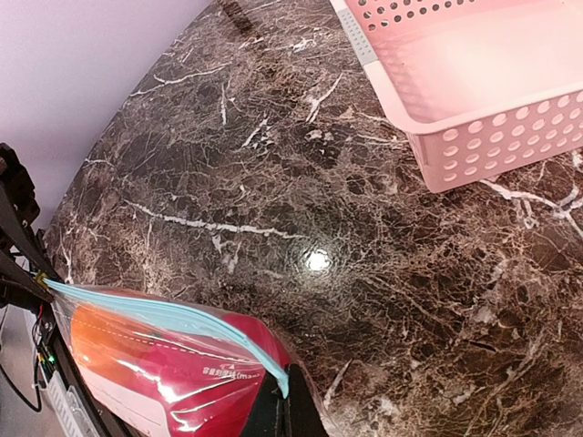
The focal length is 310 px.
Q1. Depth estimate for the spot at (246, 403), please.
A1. ~9.7 cm

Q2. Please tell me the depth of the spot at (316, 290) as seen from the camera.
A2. ~21.4 cm

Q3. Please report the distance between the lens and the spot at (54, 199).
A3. ~54.1 cm

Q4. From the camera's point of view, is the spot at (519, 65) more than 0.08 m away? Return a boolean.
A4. true

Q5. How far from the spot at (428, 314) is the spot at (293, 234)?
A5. ~11.7 cm

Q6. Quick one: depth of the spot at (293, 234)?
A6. ~24.1 cm

